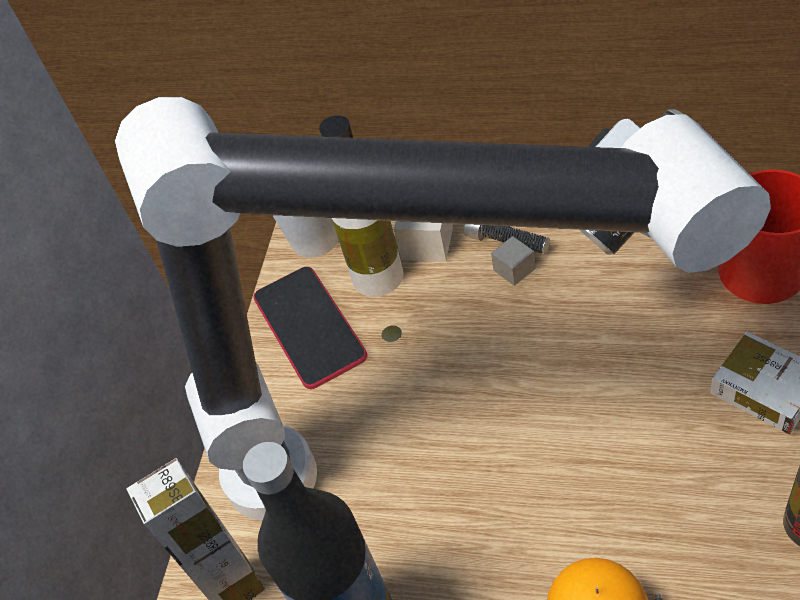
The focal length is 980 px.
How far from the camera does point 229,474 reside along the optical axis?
95.1 centimetres

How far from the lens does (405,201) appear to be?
2.070ft

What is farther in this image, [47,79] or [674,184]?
[47,79]

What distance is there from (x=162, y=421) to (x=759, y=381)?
850mm

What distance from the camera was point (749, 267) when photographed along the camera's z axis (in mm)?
978

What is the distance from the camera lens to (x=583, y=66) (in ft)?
8.803

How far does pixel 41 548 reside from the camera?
1130mm

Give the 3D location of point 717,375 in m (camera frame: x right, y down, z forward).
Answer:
(0.305, 0.073, 0.937)

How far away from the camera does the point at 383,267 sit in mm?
1069

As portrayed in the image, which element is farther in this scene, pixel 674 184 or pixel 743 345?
pixel 743 345

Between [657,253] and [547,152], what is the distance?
19.33 inches

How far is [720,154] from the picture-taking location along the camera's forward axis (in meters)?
0.608

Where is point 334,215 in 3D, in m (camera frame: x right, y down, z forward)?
(-0.044, -0.056, 0.650)

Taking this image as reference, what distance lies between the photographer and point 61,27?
323.2 centimetres

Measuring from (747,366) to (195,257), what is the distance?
54.6 cm

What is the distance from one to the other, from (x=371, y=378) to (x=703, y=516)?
35.9 centimetres

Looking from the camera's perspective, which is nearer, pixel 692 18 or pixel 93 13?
pixel 692 18
